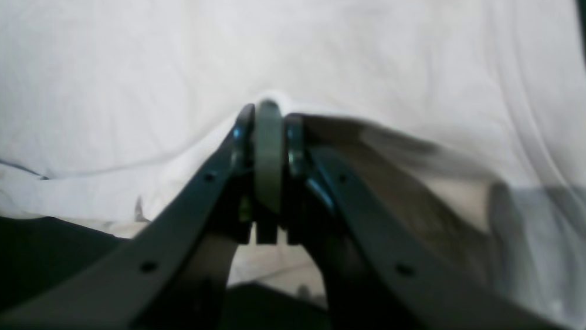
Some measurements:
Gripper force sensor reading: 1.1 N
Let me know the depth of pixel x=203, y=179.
Looking through the camera, pixel x=203, y=179 is about 8.3 centimeters away.

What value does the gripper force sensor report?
The gripper force sensor reports 1.1 N.

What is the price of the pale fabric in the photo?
The price of the fabric cannot be determined from the photo.

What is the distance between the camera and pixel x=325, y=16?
The range from the camera to pixel x=325, y=16 is 18.0 centimeters.

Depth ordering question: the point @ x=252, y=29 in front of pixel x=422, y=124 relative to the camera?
nope

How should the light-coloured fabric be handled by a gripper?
It should be pinched gently and lifted slowly so that it does not snag or slip.

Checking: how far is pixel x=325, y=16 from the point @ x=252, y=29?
The 3D distance between pixel x=325, y=16 and the point @ x=252, y=29 comes to 5.0 centimeters.

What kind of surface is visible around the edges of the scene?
A dark, nearly black surface is visible around the edges.

